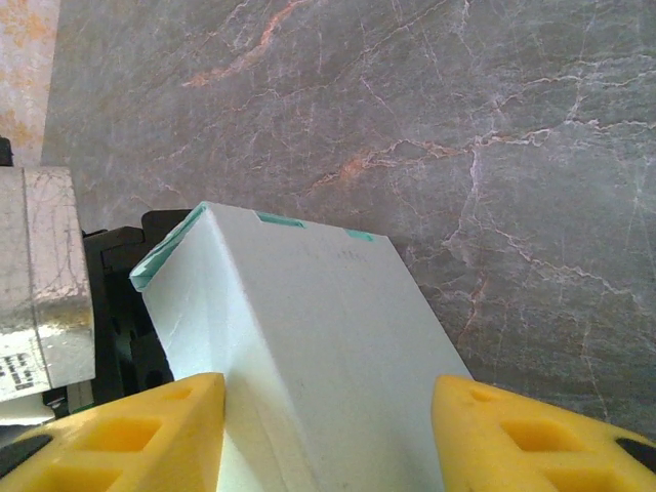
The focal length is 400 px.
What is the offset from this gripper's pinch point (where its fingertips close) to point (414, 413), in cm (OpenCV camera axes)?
(2.2, 1.2, 1.6)

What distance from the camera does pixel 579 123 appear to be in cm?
13.5

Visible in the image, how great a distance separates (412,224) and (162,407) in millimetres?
127

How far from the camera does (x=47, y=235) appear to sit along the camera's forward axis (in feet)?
0.27

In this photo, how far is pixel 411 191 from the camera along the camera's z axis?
0.578 feet

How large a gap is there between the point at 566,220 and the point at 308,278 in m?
0.09

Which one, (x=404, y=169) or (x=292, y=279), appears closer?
(x=292, y=279)

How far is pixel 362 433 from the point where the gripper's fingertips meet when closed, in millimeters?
11

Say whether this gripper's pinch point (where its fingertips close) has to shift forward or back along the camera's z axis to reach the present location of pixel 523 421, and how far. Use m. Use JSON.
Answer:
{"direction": "back", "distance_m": 0.022}

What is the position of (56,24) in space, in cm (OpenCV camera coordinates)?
(-37.7, -30.0, 54.5)

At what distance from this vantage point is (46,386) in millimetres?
89

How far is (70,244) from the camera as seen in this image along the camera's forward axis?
0.268 ft

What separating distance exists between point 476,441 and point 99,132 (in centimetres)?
46.0

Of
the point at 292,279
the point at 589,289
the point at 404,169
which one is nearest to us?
the point at 292,279

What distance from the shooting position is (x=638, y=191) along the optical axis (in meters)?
0.12

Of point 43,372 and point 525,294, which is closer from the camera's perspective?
point 43,372

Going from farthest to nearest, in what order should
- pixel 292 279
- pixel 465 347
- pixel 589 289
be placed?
pixel 465 347
pixel 589 289
pixel 292 279

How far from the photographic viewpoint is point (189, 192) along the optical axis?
0.29 metres

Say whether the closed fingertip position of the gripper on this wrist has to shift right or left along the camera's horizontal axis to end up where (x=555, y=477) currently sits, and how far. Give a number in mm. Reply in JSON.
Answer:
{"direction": "right", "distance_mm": 32}

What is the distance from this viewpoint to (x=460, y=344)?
0.525 feet

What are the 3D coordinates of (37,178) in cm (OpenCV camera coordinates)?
(-6.4, -1.4, 8.7)

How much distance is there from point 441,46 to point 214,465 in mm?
171

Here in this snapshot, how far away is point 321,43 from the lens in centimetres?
21.4

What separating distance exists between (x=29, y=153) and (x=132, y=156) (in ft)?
1.08

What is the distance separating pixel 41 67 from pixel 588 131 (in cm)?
67.0

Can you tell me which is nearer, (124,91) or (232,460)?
(232,460)

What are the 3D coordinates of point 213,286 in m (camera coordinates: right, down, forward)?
(-0.030, 0.011, 0.102)
